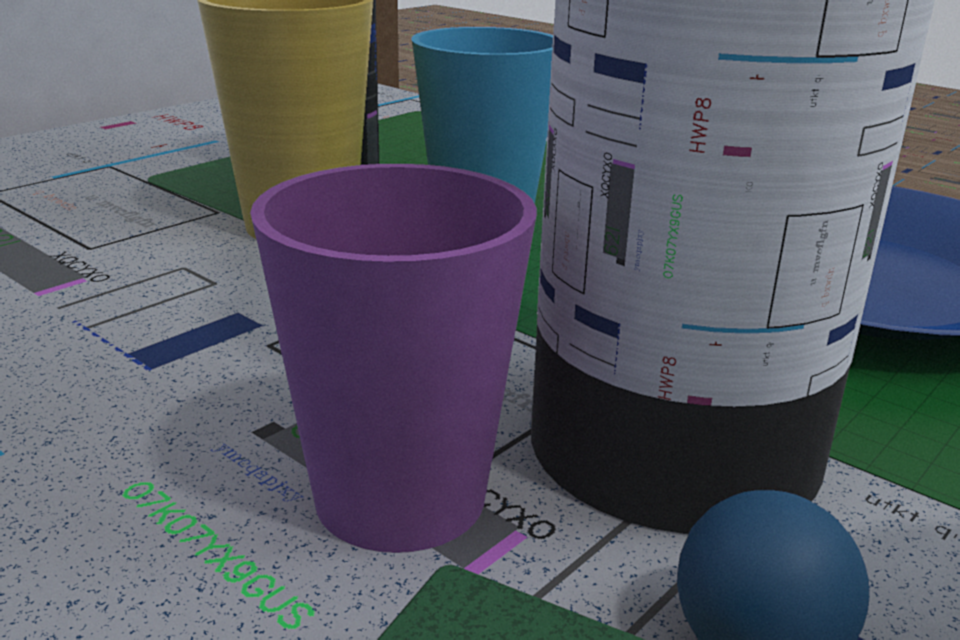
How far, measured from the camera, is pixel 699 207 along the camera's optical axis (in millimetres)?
208

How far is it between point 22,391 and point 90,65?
0.445 metres

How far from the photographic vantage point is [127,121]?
0.601 metres

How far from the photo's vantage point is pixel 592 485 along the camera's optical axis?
25.4 centimetres

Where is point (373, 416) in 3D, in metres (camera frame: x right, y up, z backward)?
(-0.024, -0.022, -0.215)

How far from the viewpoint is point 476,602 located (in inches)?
7.47

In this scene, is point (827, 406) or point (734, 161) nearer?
point (734, 161)

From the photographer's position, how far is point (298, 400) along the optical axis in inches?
8.93

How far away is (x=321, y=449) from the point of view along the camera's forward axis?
22.8 cm

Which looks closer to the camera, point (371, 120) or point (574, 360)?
point (574, 360)

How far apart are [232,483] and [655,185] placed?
5.64 inches

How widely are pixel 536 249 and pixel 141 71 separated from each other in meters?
0.429

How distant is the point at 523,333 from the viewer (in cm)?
34.9

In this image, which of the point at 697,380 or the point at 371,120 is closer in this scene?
the point at 697,380

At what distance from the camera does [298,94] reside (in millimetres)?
383

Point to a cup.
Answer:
[288, 86]

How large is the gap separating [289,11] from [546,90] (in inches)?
4.68

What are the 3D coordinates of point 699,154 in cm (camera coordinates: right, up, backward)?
(4.8, 3.6, -20.3)
